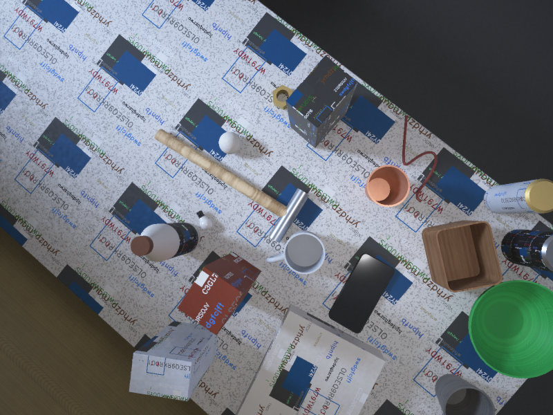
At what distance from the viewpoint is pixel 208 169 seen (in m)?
0.689

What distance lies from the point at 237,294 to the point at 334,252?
256 millimetres

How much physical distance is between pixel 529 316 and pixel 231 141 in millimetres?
650

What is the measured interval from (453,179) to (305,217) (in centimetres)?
29.3

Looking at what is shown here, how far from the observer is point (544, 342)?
0.627m

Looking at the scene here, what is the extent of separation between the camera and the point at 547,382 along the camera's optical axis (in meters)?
1.207

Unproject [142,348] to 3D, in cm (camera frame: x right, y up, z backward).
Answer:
(-21.9, -23.1, -56.5)

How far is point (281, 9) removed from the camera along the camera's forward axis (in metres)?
1.318

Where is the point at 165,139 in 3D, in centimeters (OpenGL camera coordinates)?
(-22.3, 13.7, -69.6)

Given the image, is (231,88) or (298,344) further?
(231,88)

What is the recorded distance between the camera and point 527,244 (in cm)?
58.1

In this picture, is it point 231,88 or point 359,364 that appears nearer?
point 359,364

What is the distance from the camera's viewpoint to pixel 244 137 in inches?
27.88

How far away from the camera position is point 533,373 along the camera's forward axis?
60.3cm

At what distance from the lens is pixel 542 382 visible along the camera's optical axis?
3.963 ft

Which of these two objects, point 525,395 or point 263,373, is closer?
point 263,373

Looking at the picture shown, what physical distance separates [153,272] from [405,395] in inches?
21.88
